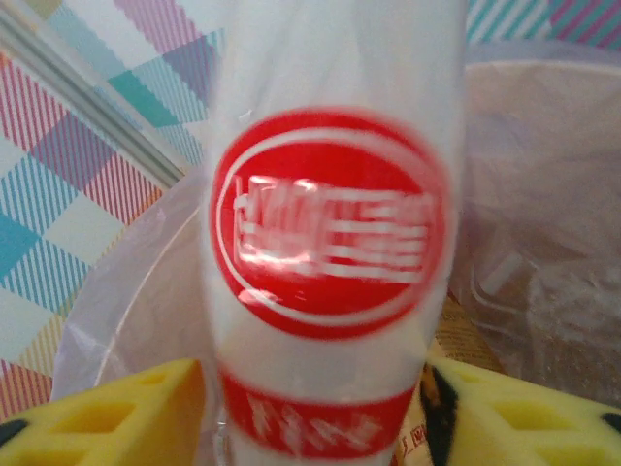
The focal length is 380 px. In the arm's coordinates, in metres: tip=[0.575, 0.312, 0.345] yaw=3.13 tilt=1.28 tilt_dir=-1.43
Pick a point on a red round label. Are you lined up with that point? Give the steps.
Red round label: pixel (329, 243)
Spot straight below the gripper: (312, 378)
Offset right in the image ≈ 0.023 m
Offset up in the image ≈ 0.005 m
Image right, in the arm's axes = (cos(yaw), sin(yaw)) = (cos(3.13), sin(3.13)) = (-1.000, 0.012)
Image up, in the arm's axes = (-sin(yaw), cos(yaw)) = (-0.012, -1.000)
Move = offset right × image right + offset up × image up = 0.023 × (-1.000, 0.012) + 0.005 × (-0.012, -1.000) = (-0.023, -0.005) m
New position = tip + move = (0.575, 0.312) + (-0.023, -0.005) = (0.552, 0.307) m
Distance to move = √((-0.023)² + (-0.005)²) = 0.024 m
Lined up (within 0.02 m)? 0.024 ≥ 0.02, so no
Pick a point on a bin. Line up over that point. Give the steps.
Bin: pixel (529, 184)
Spot straight below the gripper: (312, 378)
Offset right in the image ≈ 0.087 m
Offset up in the image ≈ 0.118 m
Image right, in the arm's axes = (cos(yaw), sin(yaw)) = (cos(3.13), sin(3.13)) = (-1.000, 0.012)
Image up, in the arm's axes = (-sin(yaw), cos(yaw)) = (-0.012, -1.000)
Move = offset right × image right + offset up × image up = 0.087 × (-1.000, 0.012) + 0.118 × (-0.012, -1.000) = (-0.088, -0.117) m
New position = tip + move = (0.575, 0.312) + (-0.088, -0.117) = (0.487, 0.195) m
Distance to move = √((-0.088)² + (-0.117)²) = 0.146 m
Lined up before moving (within 0.02 m)? 0.146 ≥ 0.02, so no
